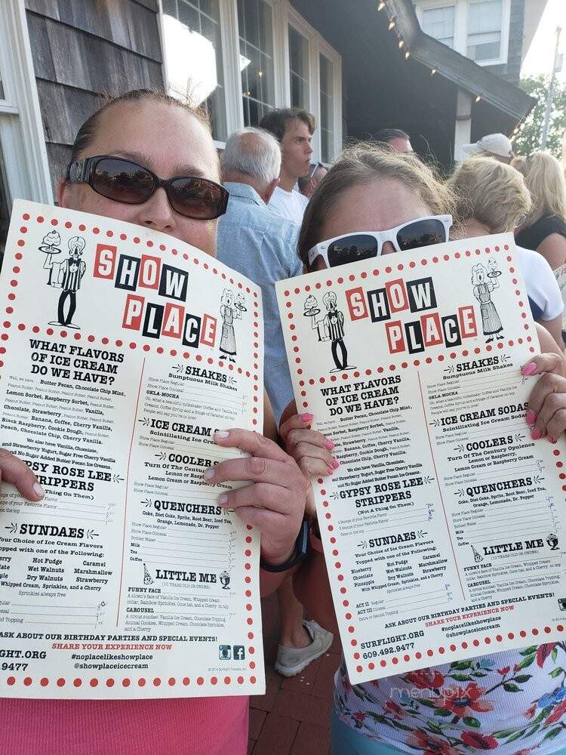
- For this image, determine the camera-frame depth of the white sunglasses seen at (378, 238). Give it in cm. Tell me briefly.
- Roughly 55.1 cm from the viewpoint.
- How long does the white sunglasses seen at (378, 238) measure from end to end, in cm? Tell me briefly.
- I'd say 13.6 cm.
